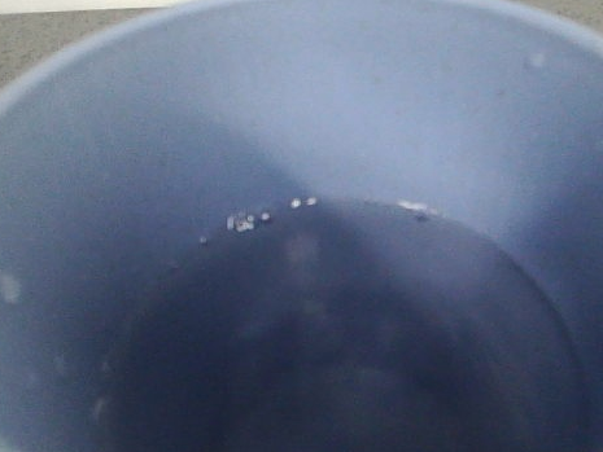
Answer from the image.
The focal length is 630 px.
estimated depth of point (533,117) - 10.0 cm
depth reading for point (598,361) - 9.3 cm
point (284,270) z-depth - 13.0 cm
